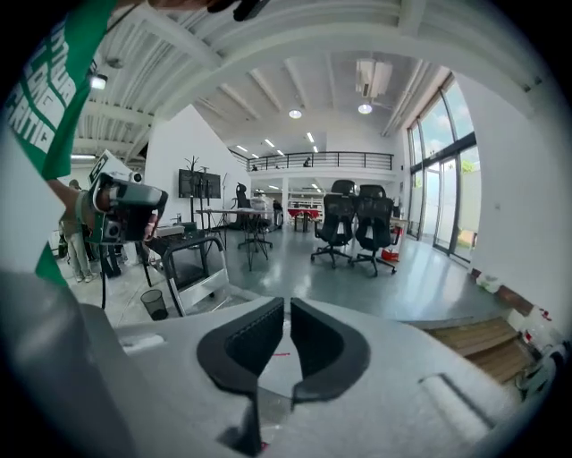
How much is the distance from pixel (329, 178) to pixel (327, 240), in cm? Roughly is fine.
504 cm

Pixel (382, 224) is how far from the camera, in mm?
1415 mm

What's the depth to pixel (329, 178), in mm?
5944 mm

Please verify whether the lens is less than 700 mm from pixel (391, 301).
no

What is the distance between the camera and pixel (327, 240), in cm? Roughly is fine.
181 cm

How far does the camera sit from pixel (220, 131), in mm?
5905 mm

